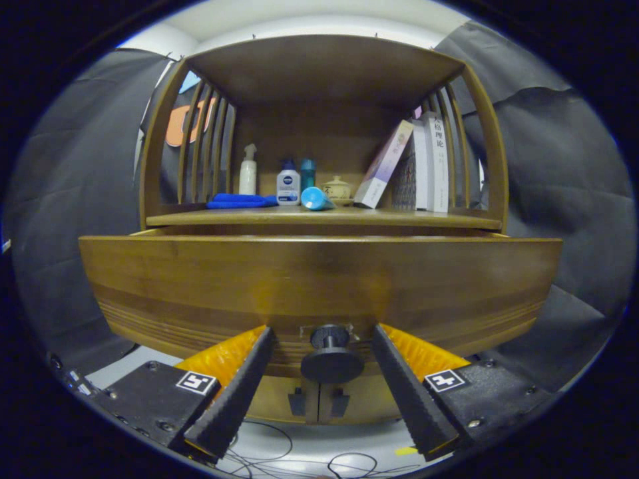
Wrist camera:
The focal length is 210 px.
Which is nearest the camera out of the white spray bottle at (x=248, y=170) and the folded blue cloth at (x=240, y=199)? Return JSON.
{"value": "folded blue cloth"}
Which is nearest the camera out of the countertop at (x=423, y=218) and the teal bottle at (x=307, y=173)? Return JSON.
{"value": "countertop"}
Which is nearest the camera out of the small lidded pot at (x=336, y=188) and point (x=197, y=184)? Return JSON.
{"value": "point (x=197, y=184)"}
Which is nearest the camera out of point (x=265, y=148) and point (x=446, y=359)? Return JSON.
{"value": "point (x=446, y=359)"}
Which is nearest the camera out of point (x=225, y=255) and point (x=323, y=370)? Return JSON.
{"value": "point (x=323, y=370)"}
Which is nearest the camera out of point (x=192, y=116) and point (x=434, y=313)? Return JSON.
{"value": "point (x=434, y=313)"}
